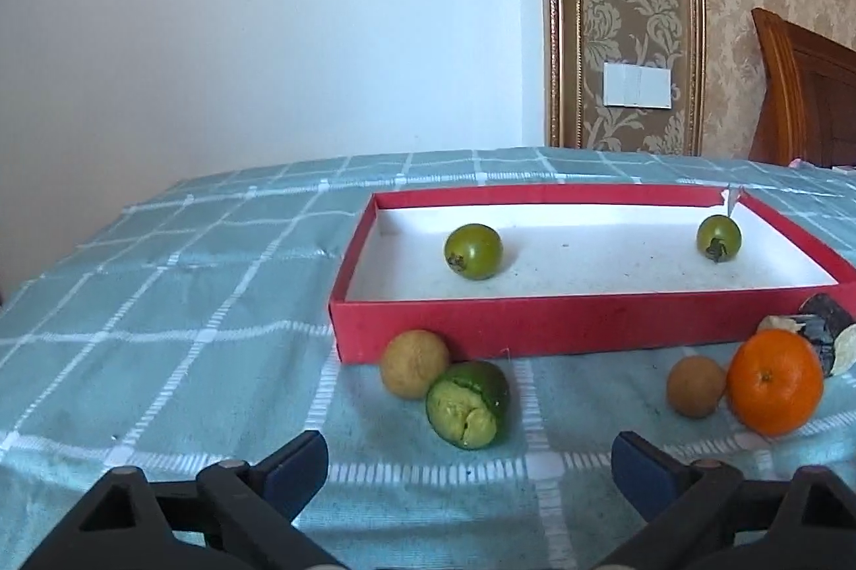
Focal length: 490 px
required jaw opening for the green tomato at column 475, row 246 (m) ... 0.035
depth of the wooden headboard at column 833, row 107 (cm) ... 100.7
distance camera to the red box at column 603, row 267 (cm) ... 31.6
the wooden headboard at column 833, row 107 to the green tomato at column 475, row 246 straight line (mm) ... 1368
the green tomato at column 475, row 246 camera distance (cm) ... 28.5
